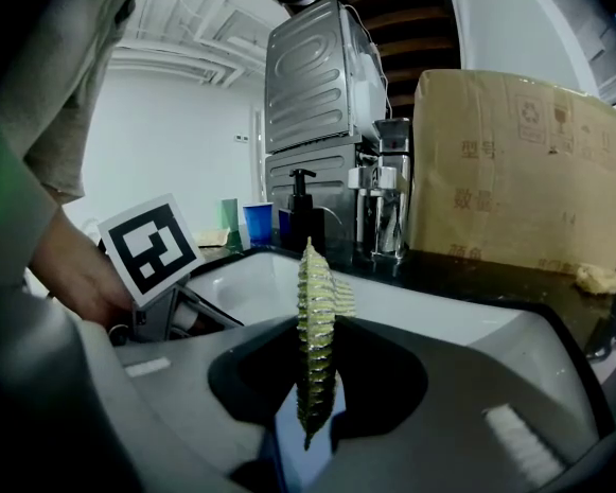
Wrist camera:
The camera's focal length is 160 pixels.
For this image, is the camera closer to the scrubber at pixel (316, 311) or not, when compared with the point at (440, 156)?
Yes
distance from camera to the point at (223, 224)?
41.4 cm
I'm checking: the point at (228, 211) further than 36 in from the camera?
No
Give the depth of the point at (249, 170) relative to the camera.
218.7 cm
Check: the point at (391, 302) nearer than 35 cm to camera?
Yes
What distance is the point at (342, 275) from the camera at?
22.0 cm
